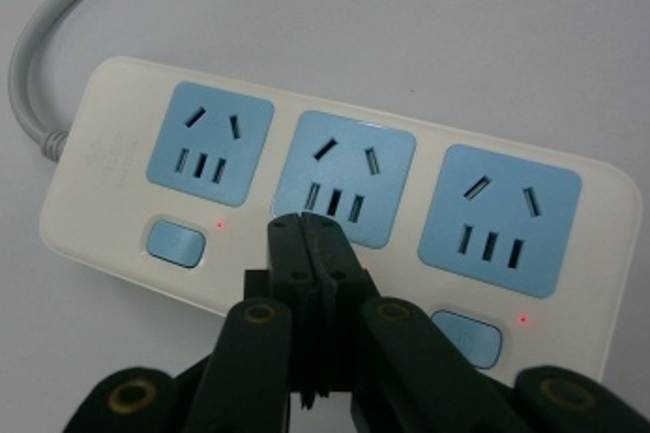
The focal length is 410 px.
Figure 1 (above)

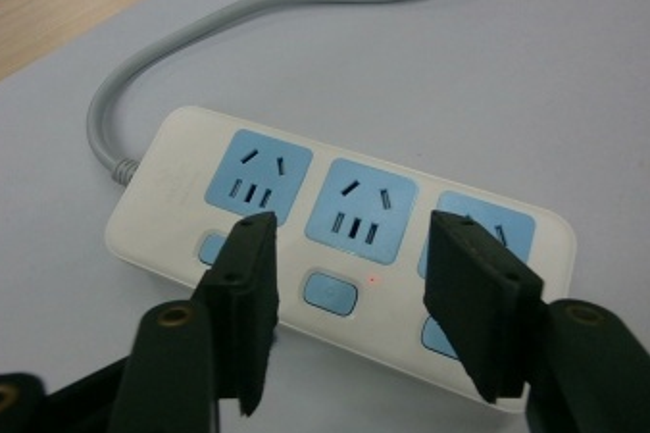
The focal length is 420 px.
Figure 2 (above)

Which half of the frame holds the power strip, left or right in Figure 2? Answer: left
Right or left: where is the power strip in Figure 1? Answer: right
